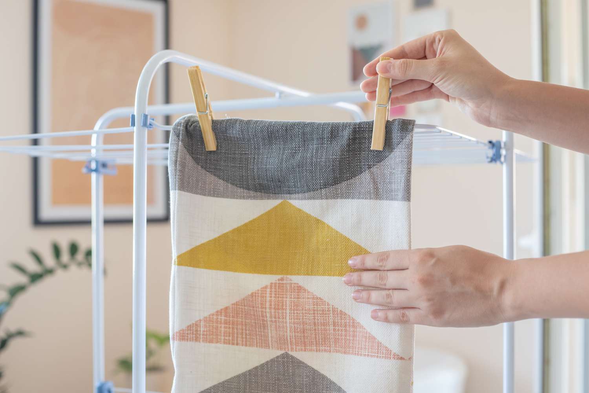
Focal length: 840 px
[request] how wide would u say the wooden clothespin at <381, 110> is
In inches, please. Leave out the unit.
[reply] 0.5
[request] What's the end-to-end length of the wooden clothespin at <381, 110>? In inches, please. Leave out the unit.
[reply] 3.3
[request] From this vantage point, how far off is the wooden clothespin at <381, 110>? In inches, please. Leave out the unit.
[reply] 30.1
